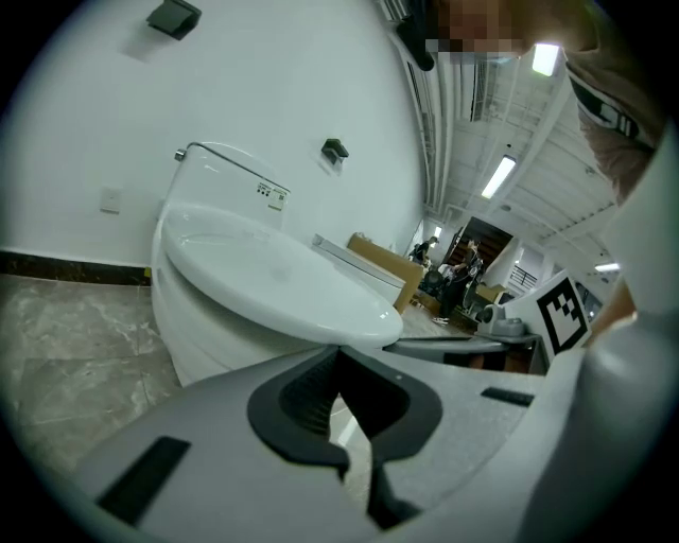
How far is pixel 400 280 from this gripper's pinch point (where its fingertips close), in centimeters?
85.1

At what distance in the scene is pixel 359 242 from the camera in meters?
1.67

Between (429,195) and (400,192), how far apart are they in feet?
6.18

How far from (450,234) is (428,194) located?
83.84 inches

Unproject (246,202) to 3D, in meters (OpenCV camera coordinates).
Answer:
(-0.288, -0.208, 0.442)

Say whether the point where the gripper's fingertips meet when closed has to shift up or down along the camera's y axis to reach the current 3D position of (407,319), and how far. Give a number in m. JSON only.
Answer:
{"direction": "down", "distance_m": 0.699}

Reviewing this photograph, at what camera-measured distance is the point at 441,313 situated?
325.2 centimetres

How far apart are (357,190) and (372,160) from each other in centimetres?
36.4

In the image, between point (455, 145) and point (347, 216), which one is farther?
point (455, 145)

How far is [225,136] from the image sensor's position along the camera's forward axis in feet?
1.59

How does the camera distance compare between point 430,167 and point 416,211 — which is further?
point 416,211

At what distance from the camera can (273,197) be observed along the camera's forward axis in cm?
50.3

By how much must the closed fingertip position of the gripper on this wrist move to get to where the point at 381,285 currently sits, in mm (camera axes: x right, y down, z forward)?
(224, 42, 738)

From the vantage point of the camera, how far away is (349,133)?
3.263ft

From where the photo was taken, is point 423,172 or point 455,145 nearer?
point 455,145

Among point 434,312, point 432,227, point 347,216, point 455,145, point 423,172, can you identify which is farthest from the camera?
point 432,227

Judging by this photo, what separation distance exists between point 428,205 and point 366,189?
11.408 ft

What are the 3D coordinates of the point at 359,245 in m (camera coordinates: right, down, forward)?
(0.216, -0.240, 1.666)

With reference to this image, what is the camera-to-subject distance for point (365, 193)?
1.54 m

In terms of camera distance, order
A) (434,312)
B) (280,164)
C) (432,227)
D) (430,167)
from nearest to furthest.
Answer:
(280,164) → (430,167) → (434,312) → (432,227)

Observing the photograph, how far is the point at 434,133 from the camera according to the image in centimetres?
172.3

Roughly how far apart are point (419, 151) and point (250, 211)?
3.03 metres

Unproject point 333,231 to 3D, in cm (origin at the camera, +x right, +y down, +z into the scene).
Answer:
(-4.5, -33.3, 143.0)

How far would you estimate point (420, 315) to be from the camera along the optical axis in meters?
2.71

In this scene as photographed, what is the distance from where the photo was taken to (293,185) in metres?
0.89

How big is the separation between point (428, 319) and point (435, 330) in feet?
1.33

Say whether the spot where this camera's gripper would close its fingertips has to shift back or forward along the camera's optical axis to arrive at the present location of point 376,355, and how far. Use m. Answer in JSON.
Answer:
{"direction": "back", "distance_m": 0.025}
